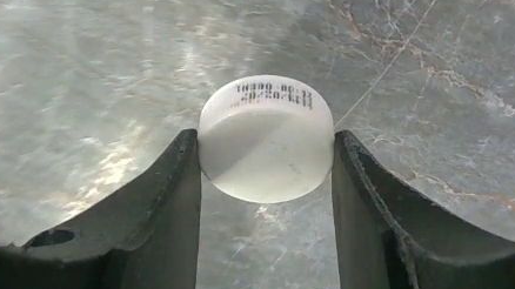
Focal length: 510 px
I'm about to grab the small round white plastic cap. How wide is it? No need to be exact. -> 4 cm
how far away is the small round white plastic cap from the camera in this shot
No need to be exact. -> 13 cm
